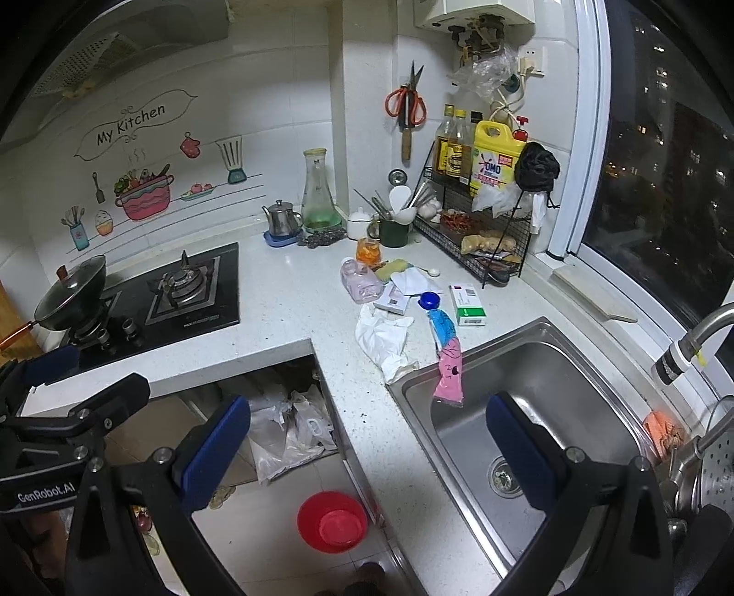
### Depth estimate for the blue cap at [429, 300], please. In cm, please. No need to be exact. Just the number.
50

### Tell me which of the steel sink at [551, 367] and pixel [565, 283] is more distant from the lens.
pixel [565, 283]

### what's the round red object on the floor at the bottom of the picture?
a red plastic basin

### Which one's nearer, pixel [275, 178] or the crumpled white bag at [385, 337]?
crumpled white bag at [385, 337]

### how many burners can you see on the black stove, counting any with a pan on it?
There are two burners.

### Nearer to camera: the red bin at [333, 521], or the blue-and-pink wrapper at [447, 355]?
blue-and-pink wrapper

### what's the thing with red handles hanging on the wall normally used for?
cutting things

